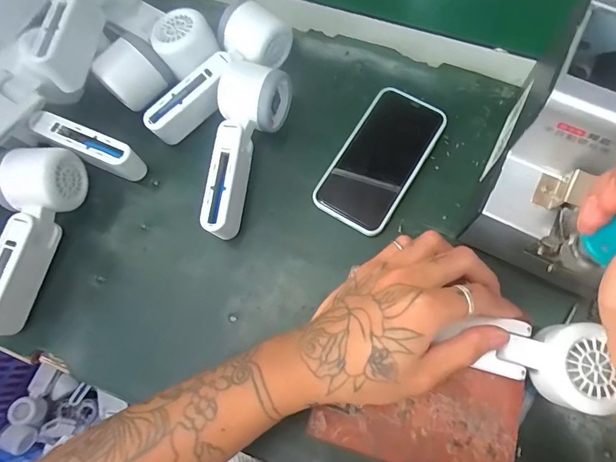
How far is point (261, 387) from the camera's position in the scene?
25.8cm

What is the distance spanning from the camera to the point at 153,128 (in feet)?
1.269

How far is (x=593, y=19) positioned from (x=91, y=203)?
0.445m

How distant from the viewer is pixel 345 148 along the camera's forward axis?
15.38 inches

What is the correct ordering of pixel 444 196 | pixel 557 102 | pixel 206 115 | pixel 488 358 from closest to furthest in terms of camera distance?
pixel 557 102, pixel 488 358, pixel 444 196, pixel 206 115

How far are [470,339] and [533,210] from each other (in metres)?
0.105

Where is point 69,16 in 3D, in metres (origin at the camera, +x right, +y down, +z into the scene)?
(-0.213, -0.193, 0.379)

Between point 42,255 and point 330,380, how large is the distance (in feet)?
0.924

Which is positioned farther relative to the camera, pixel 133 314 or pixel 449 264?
pixel 133 314

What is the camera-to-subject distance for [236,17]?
0.400 meters

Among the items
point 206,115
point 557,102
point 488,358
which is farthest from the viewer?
point 206,115

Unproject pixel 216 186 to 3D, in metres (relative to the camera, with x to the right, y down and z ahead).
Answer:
(-0.079, -0.039, 0.360)

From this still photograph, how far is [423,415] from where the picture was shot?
0.948ft

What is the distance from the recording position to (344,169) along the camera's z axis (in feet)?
1.264

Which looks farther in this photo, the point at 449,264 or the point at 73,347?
the point at 73,347

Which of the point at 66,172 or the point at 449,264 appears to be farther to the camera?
the point at 66,172

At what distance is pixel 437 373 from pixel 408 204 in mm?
168

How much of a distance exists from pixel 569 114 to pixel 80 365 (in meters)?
0.456

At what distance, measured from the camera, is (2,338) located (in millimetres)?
361

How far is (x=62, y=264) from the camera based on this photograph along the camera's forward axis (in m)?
0.394

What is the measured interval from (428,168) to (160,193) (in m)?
0.259

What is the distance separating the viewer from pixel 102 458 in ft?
0.877

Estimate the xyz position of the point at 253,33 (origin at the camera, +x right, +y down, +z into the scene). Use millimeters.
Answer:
(-54, -200, 412)
